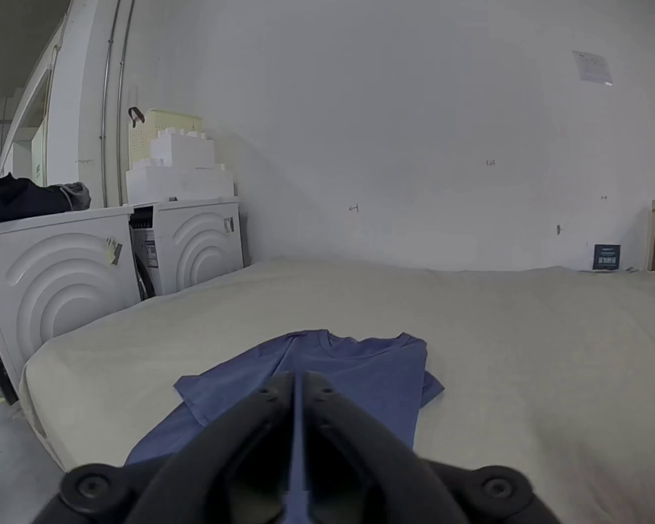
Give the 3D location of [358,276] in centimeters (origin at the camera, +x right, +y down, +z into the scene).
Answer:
(11.8, 5.6, 106.0)

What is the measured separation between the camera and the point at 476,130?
1046mm

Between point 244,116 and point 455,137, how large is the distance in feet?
3.689

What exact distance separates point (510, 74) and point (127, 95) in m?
2.288

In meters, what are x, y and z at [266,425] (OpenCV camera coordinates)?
(-0.017, 0.048, 0.072)

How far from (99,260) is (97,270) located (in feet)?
0.117

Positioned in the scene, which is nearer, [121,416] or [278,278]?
[121,416]

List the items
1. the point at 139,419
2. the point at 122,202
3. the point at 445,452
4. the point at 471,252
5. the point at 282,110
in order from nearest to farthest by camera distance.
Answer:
1. the point at 445,452
2. the point at 139,419
3. the point at 471,252
4. the point at 282,110
5. the point at 122,202

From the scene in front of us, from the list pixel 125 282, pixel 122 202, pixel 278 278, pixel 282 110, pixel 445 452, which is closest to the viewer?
pixel 445 452

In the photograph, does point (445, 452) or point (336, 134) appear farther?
point (336, 134)

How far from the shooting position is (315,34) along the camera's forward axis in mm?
1163

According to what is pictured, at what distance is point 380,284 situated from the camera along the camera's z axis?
95.9cm

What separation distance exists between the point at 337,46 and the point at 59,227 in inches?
56.13

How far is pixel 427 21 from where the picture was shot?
3.180ft

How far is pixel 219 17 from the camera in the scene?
1.299 meters

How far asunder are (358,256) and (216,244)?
68.0 centimetres

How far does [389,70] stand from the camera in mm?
1107

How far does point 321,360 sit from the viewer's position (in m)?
0.506

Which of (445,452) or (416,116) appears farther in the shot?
(416,116)

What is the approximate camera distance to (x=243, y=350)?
0.546 m

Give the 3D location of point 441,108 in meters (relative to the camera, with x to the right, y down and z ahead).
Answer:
(0.525, -0.673, 1.077)

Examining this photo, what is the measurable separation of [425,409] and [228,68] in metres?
1.868

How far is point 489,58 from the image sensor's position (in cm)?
92.9
